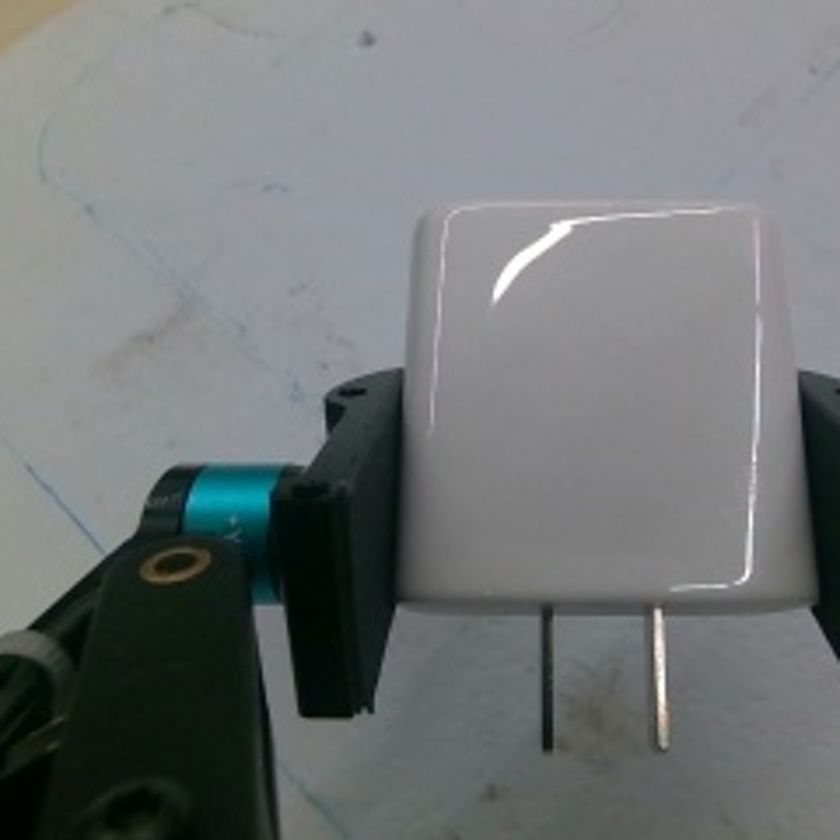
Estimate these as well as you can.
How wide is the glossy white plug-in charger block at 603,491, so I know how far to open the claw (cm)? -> It measures about 3.9 centimetres.
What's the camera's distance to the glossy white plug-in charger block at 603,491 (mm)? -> 72 millimetres from the camera.
